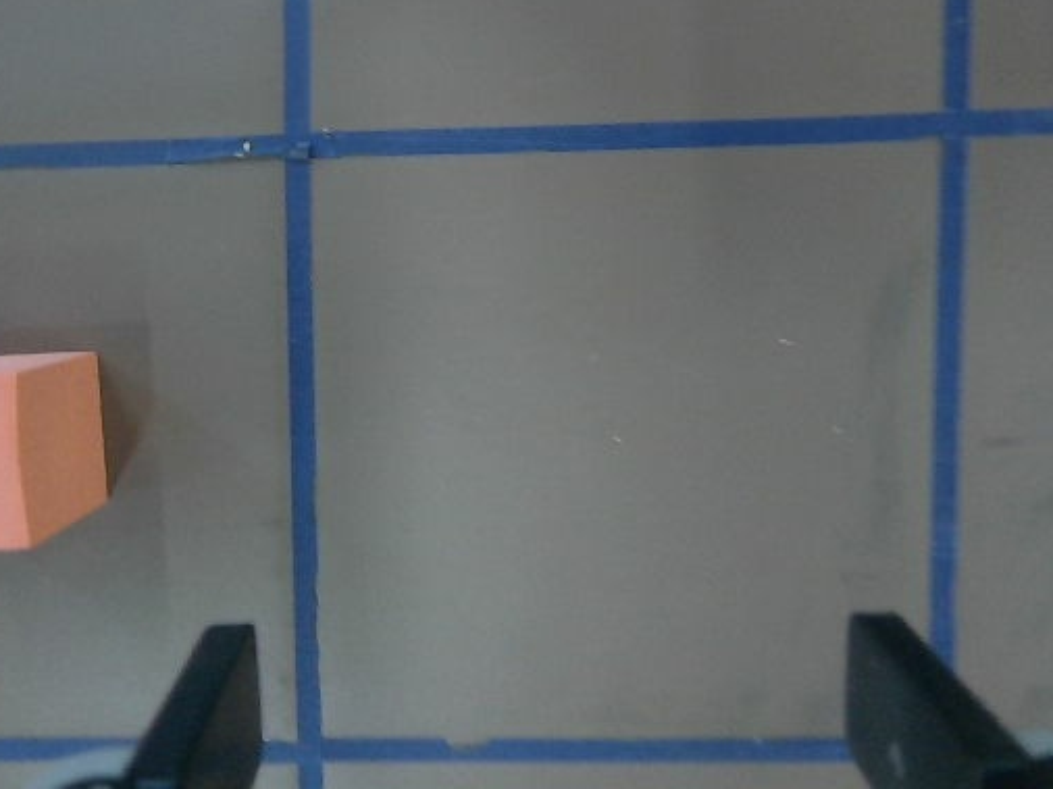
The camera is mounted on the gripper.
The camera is 36cm above the table.
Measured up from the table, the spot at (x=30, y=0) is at 0cm.
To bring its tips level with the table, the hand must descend 21cm.
